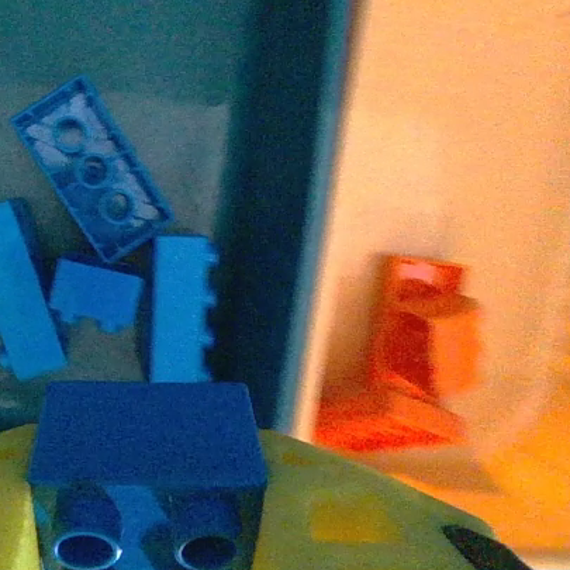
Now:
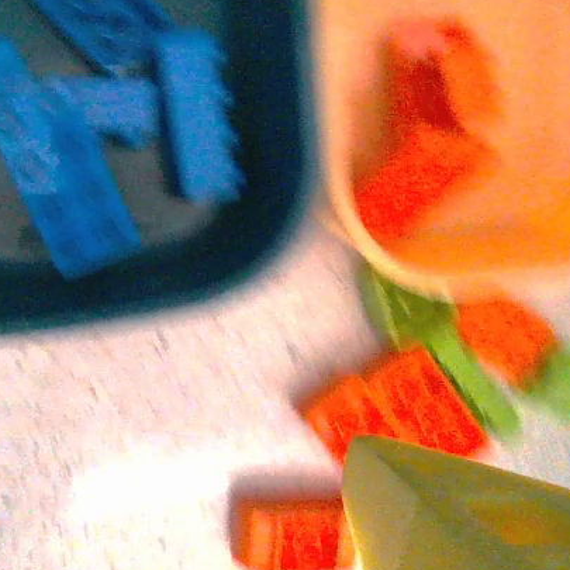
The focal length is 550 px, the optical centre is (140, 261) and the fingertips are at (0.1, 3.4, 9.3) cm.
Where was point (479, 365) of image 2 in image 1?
out of view
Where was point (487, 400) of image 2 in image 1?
out of view
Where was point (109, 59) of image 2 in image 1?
[103, 244]
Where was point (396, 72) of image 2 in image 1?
[384, 305]
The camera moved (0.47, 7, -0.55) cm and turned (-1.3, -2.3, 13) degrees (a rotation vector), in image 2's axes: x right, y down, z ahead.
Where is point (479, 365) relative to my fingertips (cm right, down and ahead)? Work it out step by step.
Match in image 1: out of view, so can't triangulate
Depth ~ 24.0 cm
Right of the camera ~ 15.0 cm
Down from the camera ~ 4.6 cm
From the fingertips = (right, down, depth) - fingertips = (15.0, 4.6, 24.0) - (0.1, 3.4, 9.3) = (14.9, 1.2, 14.7) cm
Would the fingertips close on that exact spot? no
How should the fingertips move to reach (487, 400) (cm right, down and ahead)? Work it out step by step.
Match in image 1: out of view, so can't triangulate
Depth ~ 24.2 cm
Right of the camera ~ 15.5 cm
Down from the camera ~ 6.2 cm
From the fingertips = (right, down, depth) - fingertips = (15.5, 6.2, 24.2) - (0.1, 3.4, 9.3) = (15.4, 2.8, 14.9) cm
Would the fingertips close on that exact spot? no
